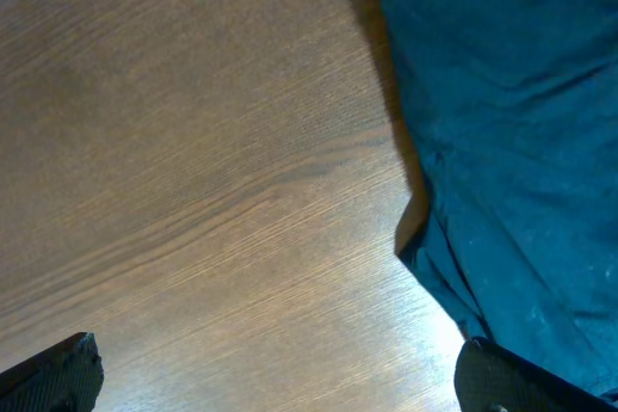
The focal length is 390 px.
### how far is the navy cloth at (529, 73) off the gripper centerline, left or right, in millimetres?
171 millimetres right

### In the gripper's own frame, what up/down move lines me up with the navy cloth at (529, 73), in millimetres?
49 millimetres up

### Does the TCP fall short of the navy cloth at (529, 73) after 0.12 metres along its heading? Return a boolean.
true

